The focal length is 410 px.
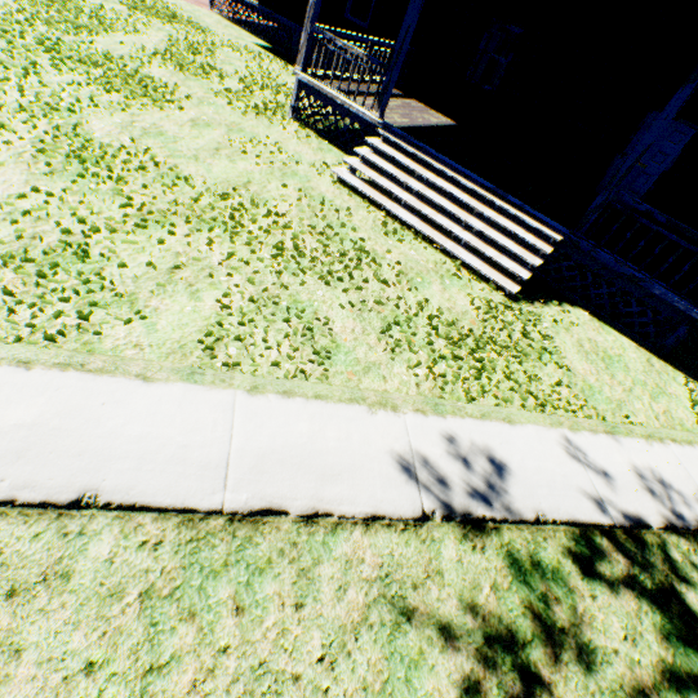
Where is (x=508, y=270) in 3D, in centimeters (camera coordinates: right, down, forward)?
(292, -145, 739)

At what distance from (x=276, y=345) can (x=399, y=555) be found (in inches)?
98.5

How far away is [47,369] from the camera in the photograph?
361cm

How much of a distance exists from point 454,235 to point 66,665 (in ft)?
25.4

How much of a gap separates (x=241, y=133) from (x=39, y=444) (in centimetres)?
777

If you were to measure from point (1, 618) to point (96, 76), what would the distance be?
9637mm

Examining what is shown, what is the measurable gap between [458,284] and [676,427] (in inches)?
154

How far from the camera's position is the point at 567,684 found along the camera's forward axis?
3.20 metres

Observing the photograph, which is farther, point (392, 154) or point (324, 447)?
point (392, 154)

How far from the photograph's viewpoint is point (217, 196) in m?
6.63

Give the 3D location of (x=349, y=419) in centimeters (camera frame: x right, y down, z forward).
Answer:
(1, 71, 425)

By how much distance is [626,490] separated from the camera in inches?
189

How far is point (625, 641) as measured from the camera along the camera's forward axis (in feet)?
11.7

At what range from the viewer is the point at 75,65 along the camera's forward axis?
333 inches

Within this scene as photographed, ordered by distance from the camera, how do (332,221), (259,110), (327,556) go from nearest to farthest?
(327,556), (332,221), (259,110)

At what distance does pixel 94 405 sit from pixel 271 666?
7.81ft

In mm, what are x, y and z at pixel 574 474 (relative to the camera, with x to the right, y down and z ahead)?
(2576, 1412, 4731)

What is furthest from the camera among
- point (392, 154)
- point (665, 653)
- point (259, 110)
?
point (259, 110)

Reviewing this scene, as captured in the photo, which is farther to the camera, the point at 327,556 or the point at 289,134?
the point at 289,134

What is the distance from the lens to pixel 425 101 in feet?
41.4

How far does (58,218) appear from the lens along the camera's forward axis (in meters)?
5.09

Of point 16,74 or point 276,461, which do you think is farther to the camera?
point 16,74

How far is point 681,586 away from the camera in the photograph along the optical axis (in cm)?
413
